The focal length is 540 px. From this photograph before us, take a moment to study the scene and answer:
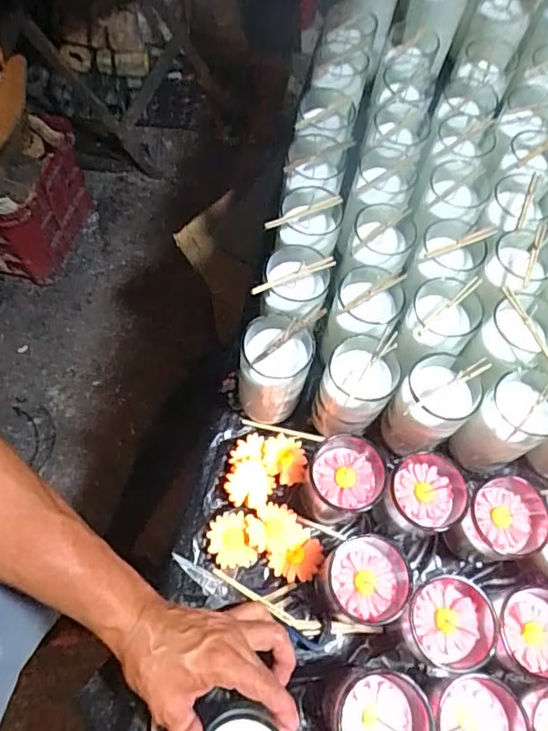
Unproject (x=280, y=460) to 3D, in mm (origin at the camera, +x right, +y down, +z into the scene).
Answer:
(7, 97, 546)

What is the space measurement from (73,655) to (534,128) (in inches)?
48.89

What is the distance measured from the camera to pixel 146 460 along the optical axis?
1276 millimetres

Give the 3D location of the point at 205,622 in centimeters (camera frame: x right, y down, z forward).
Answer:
(-5.6, 20.9, 43.7)

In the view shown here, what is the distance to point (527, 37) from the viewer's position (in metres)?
0.76

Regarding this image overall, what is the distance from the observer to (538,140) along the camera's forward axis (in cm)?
67.5

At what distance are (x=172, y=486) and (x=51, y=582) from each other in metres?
0.84

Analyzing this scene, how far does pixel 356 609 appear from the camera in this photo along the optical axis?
45.1 cm

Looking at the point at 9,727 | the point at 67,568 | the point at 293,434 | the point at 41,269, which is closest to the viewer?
the point at 67,568

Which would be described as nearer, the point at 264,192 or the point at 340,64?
the point at 340,64

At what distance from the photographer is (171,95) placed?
1.76m

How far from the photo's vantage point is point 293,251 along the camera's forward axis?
0.55m

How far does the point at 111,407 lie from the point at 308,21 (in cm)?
117.4

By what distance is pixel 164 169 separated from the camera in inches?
66.22

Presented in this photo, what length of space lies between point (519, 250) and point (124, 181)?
125.5 cm

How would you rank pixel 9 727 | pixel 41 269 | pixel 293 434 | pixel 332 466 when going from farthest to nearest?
pixel 41 269 > pixel 9 727 > pixel 293 434 > pixel 332 466

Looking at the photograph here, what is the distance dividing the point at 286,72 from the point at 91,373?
109.6 centimetres

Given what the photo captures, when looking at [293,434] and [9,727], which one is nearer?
[293,434]

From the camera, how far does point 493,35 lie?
77.0cm

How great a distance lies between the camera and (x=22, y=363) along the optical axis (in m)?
1.35

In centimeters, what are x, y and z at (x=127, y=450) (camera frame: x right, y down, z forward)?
(-35.1, 20.3, 128.5)

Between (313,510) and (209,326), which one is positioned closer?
(313,510)

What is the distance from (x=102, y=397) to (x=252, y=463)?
889 millimetres
